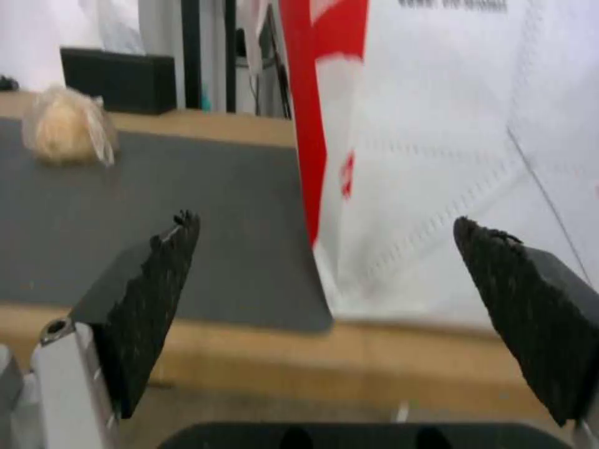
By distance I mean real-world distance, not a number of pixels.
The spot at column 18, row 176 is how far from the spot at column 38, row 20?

Close to 23 in.

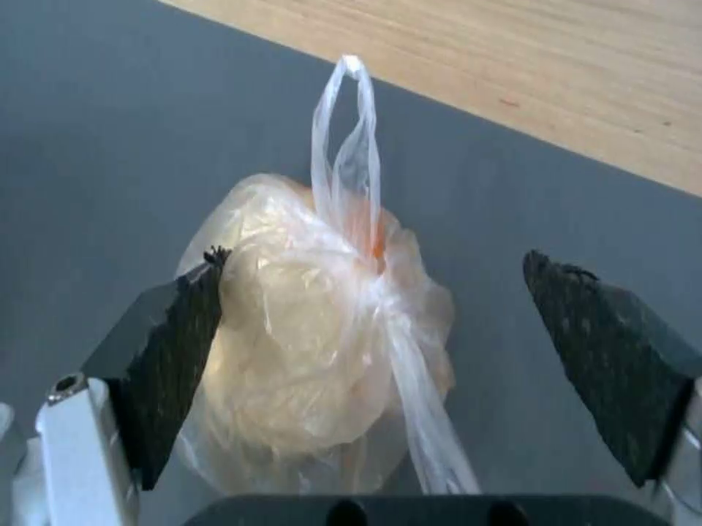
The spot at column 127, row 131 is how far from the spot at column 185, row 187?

Close to 2 in.

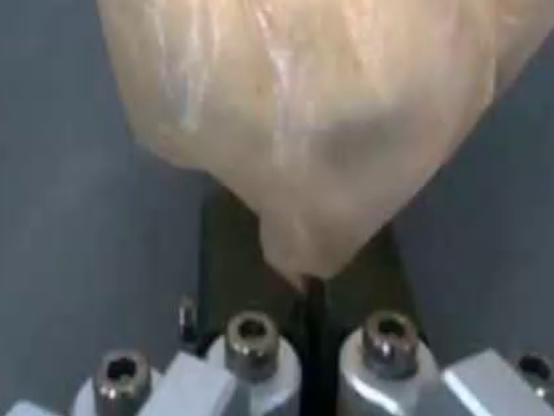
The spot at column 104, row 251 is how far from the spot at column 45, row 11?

Close to 2 in.

